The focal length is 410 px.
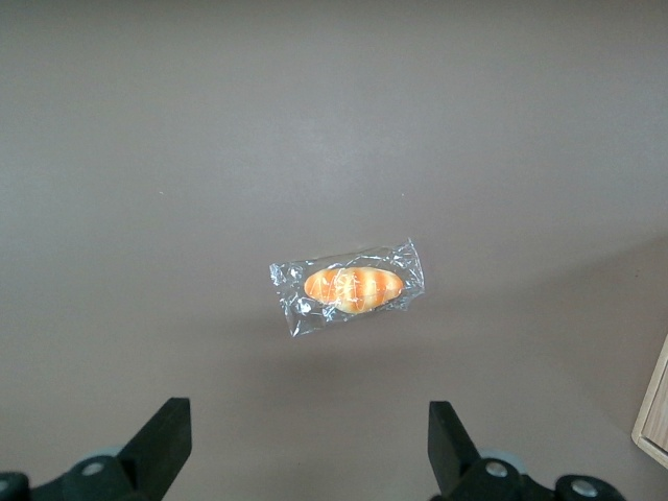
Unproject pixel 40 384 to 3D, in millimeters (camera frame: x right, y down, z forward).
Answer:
(-420, 182, 569)

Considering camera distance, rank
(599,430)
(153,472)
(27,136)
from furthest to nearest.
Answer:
1. (599,430)
2. (27,136)
3. (153,472)

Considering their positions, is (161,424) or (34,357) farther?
(34,357)

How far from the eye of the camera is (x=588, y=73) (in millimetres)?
540

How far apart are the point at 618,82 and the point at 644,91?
38mm

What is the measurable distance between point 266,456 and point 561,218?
0.536 meters

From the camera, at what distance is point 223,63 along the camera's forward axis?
53.1cm

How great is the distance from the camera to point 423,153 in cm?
54.7

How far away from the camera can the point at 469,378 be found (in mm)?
577

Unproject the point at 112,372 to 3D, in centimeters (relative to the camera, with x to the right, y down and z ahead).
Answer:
(-31.7, 16.4, 56.8)

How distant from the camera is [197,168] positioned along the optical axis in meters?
0.544

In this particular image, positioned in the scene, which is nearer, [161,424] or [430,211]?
[161,424]

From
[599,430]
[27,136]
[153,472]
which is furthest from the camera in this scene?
[599,430]

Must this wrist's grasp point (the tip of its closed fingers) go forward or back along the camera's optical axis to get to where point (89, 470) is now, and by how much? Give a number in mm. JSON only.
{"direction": "back", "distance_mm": 61}

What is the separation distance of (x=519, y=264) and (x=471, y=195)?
11.9 cm

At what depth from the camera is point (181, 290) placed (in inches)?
22.00

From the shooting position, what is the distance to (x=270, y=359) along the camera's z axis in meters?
0.568

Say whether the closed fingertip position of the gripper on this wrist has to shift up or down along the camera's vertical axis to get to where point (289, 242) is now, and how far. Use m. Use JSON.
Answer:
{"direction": "up", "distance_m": 0.071}

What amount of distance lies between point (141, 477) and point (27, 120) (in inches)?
23.73

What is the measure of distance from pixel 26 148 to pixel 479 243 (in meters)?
0.626

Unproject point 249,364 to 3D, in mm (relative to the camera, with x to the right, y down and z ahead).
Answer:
(-122, 153, 568)

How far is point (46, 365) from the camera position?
0.566 metres

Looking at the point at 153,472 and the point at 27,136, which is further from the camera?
the point at 27,136

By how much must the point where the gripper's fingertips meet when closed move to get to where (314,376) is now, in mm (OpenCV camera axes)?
(-19, 117, 407)

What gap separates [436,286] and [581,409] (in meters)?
0.283

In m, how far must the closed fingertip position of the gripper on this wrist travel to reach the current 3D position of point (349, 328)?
0.407

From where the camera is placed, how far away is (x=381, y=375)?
573 mm
